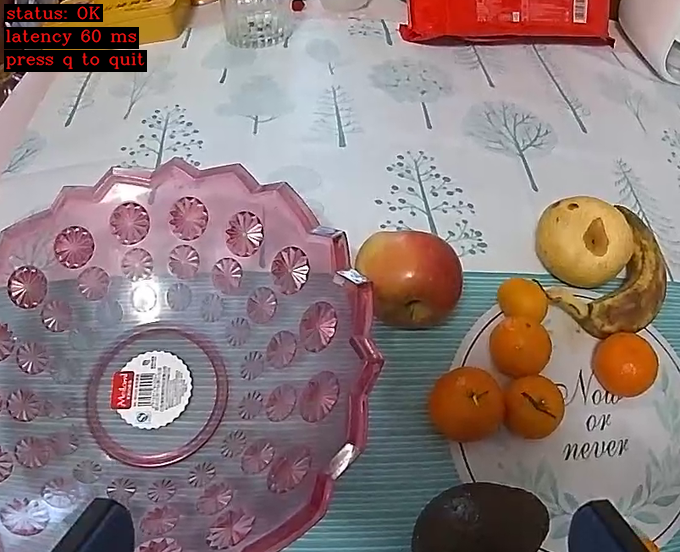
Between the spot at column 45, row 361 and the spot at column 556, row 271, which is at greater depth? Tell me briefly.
The farther one is the spot at column 556, row 271.
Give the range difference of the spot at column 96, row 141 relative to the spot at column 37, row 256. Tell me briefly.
I'd say 5.6 in.
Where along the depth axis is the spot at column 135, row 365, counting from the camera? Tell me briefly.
The spot at column 135, row 365 sits about 12.7 in away.
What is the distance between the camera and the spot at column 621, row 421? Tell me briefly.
The depth is 12.2 in.
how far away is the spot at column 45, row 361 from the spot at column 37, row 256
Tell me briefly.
Just about 2.8 in.
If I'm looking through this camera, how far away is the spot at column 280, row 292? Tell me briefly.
Somewhere near 12.6 in.
